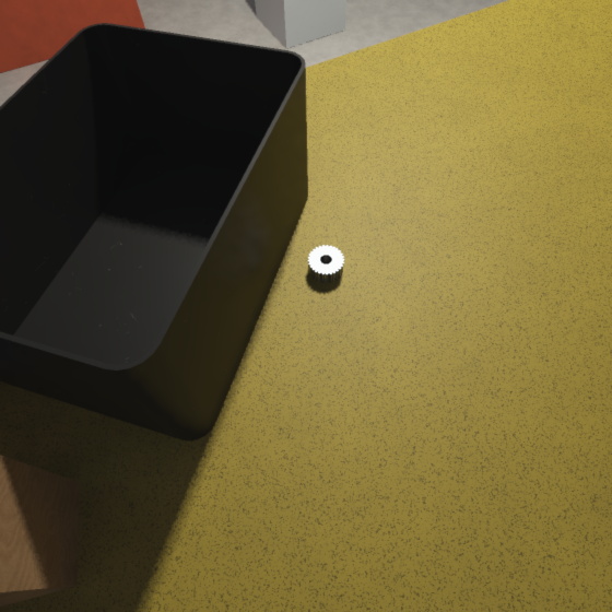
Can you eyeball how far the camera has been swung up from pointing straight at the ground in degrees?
Approx. 31°
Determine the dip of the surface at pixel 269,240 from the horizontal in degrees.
Approx. 90°
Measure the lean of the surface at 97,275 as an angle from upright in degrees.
Approx. 90°
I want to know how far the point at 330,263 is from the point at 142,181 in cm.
Approx. 24 centimeters
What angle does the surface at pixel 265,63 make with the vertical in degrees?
Approx. 0°
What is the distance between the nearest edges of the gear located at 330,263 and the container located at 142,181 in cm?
Approx. 3 centimeters
